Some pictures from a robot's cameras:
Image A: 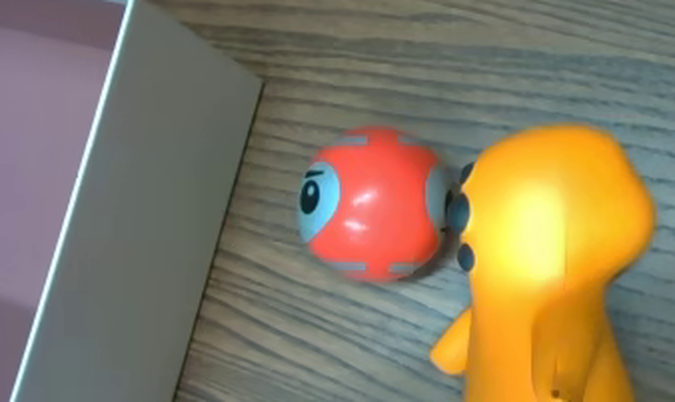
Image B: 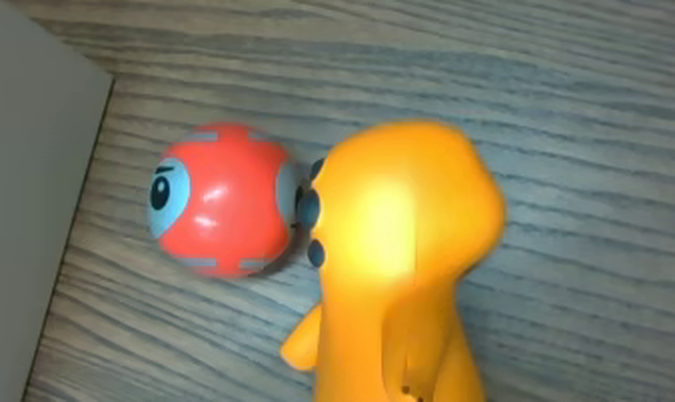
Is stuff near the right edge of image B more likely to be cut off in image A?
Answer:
yes
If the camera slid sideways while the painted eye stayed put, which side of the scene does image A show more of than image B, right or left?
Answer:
left
